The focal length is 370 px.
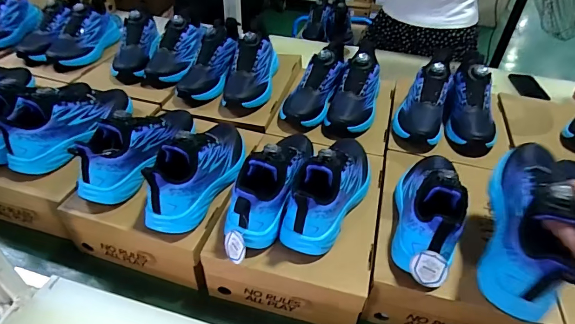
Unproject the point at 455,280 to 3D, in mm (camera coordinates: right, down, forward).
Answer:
(240, 169, 530)

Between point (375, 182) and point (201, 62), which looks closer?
point (375, 182)

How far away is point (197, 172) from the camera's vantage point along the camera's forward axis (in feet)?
1.87

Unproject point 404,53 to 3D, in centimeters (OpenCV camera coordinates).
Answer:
(37.3, -34.5, 118.5)

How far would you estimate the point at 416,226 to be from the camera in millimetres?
507

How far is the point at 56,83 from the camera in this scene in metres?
0.93

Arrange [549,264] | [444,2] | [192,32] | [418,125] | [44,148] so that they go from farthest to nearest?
[444,2] → [192,32] → [418,125] → [44,148] → [549,264]

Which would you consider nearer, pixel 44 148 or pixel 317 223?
pixel 317 223

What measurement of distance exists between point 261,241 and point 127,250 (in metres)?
0.24

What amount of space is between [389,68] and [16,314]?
1.00 meters

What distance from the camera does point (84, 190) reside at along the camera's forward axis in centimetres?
59.1

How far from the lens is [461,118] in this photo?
2.518 ft

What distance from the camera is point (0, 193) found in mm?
674

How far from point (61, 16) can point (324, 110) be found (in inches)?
30.40

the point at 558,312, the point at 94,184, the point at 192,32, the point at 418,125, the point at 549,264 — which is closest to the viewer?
the point at 549,264

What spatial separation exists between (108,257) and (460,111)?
74.5 cm

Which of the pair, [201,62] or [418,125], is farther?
[201,62]

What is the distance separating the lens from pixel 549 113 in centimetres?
85.4

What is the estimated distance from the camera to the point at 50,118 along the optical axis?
666 mm

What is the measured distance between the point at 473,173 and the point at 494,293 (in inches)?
12.69

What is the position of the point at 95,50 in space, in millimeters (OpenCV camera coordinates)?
(-526, -306, 1016)

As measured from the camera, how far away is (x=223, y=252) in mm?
557

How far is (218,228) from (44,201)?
0.32 m
